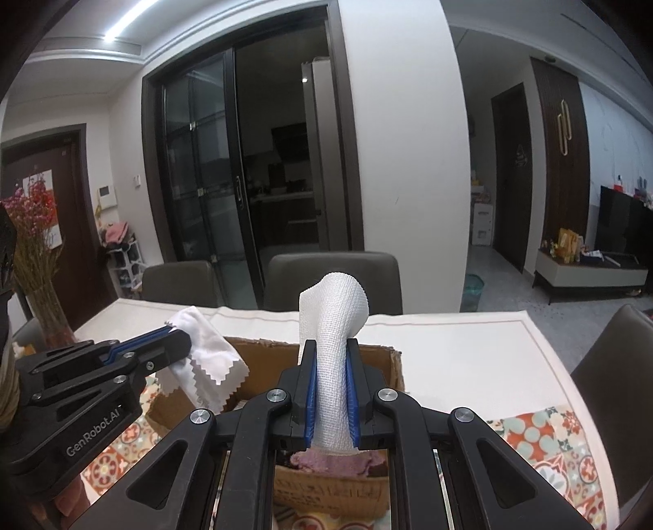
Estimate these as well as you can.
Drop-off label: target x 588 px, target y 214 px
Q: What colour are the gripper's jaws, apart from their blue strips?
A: Black
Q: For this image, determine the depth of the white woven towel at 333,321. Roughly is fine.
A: about 11 cm
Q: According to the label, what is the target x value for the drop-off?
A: The target x value is 588 px.
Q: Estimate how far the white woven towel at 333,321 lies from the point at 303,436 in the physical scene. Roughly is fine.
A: about 6 cm
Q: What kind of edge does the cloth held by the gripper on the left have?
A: It has a zigzag edge.
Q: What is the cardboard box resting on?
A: The dining table
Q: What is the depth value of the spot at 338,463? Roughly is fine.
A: about 23 cm
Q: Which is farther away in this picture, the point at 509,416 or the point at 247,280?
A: the point at 247,280
